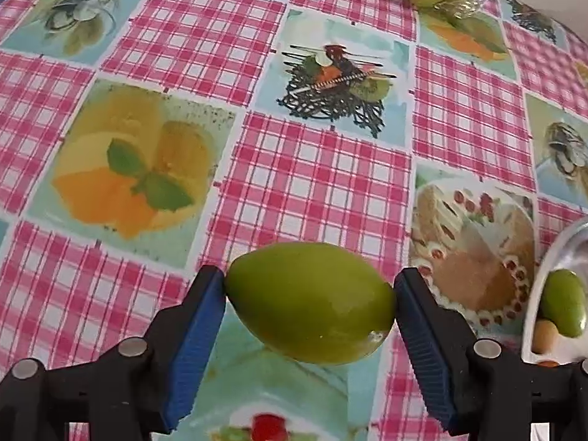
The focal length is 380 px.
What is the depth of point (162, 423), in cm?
5.9
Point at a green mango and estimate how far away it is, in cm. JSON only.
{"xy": [309, 301], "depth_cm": 10.0}
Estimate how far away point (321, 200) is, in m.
0.244
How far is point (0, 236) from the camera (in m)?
0.185
